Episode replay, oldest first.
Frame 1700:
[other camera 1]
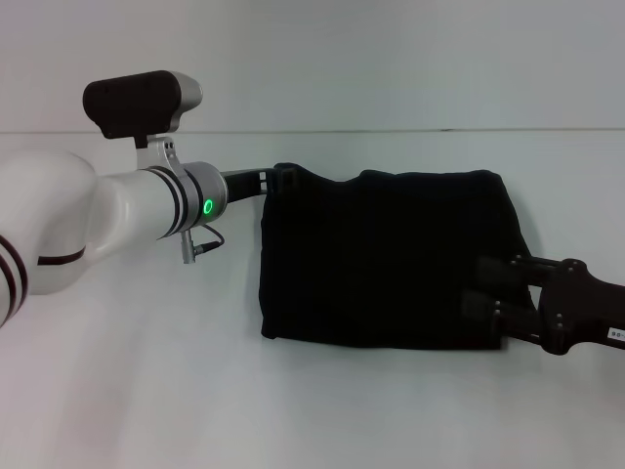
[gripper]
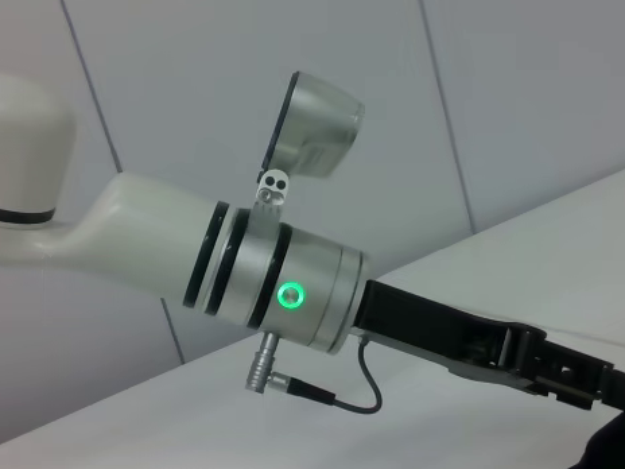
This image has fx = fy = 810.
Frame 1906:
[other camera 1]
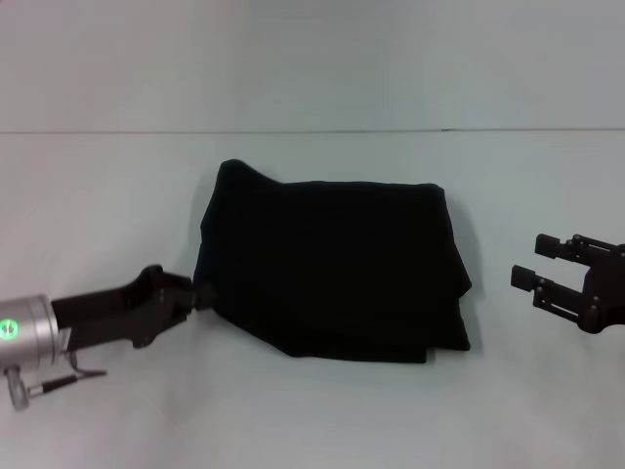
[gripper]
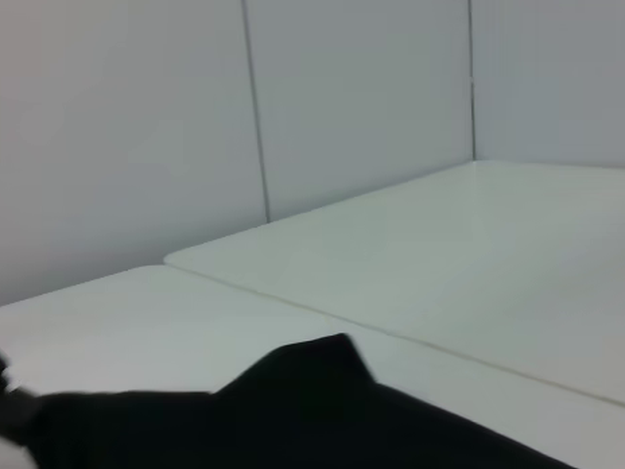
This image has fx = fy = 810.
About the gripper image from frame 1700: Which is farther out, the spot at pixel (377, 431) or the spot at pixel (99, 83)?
The spot at pixel (99, 83).
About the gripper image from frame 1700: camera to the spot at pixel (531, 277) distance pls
81.2 centimeters.
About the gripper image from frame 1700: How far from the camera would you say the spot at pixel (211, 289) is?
41.1 centimeters.
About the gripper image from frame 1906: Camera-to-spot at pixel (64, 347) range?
70.7 centimeters.
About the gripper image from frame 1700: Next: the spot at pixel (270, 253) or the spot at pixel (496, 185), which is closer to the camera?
The spot at pixel (270, 253).
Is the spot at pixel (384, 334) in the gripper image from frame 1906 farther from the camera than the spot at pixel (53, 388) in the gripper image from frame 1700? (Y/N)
N.
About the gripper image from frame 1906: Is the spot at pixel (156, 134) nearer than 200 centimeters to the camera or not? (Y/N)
Y.
